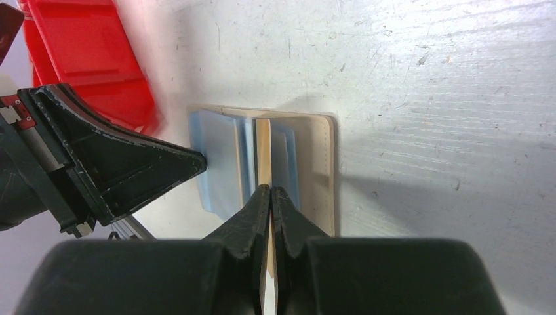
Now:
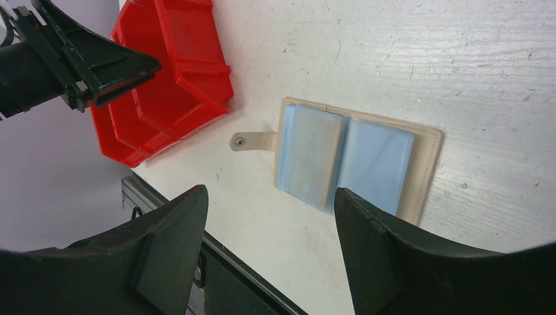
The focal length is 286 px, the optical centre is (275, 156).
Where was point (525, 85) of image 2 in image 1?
[414, 42]
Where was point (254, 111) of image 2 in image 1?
[171, 122]
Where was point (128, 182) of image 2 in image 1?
hidden
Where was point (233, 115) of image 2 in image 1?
[158, 128]
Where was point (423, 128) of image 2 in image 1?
[313, 119]
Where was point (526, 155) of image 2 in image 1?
[435, 146]
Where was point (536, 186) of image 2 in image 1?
[455, 189]
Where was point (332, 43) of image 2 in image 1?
[211, 28]
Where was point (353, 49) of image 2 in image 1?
[230, 31]
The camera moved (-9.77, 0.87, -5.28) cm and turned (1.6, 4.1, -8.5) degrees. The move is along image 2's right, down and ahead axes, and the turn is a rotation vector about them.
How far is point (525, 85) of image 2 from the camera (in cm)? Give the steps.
In image 1: (414, 42)
Lens distortion: small
Corrected for the turn = (414, 42) rotated by (-1.6, -4.1, 8.5) degrees = (402, 74)
Parallax in x = 402 - 525 = -123 px
Pixels from centre = 402 - 275 = 127 px
Depth = (focal length * move right - pixels from centre * move ahead) / parallax = (286 * (-9.77) - 127 * (-5.28)) / (-123) = (-2794.22 - (-670.56)) / (-123) = -2123.66 / (-123) = 17.3 cm
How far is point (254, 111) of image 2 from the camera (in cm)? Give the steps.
In image 1: (171, 122)
Lens distortion: small
Corrected for the turn = (171, 122) rotated by (-1.6, -4.1, 8.5) degrees = (153, 112)
Parallax in x = 153 - 254 = -101 px
Pixels from centre = 153 - 275 = -122 px
Depth = (focal length * move right - pixels from centre * move ahead) / parallax = (286 * (-9.77) - (-122) * (-5.28)) / (-101) = (-2794.22 - 644.16) / (-101) = -3438.38 / (-101) = 34.0 cm
